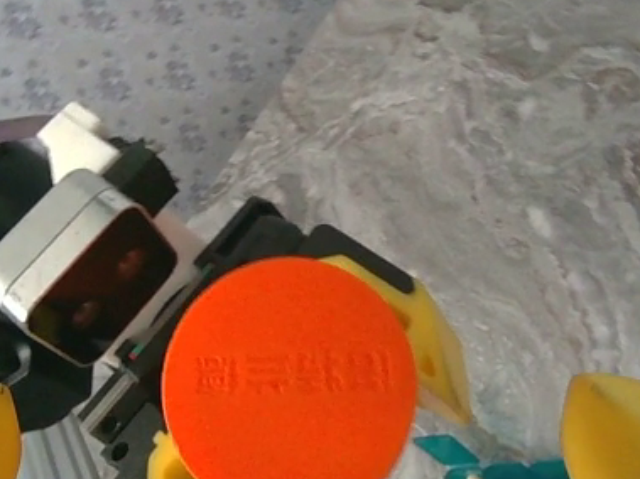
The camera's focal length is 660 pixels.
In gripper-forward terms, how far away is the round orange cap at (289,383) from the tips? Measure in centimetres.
2.6
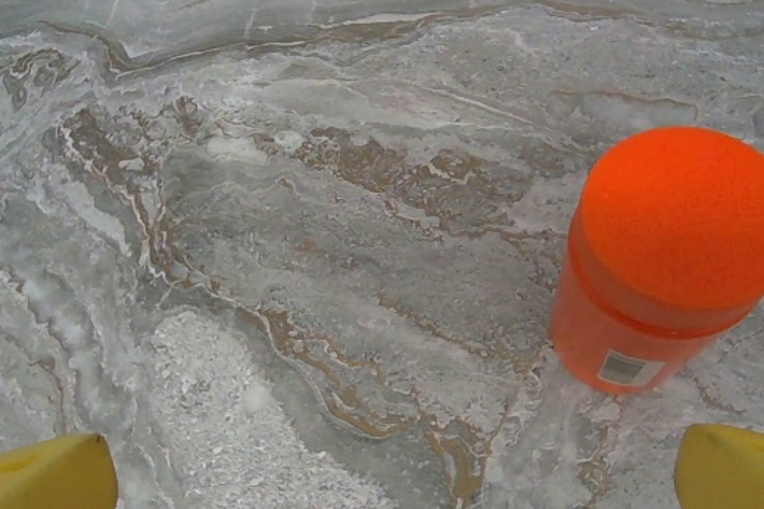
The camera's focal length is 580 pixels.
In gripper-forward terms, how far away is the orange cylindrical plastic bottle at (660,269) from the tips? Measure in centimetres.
5.0
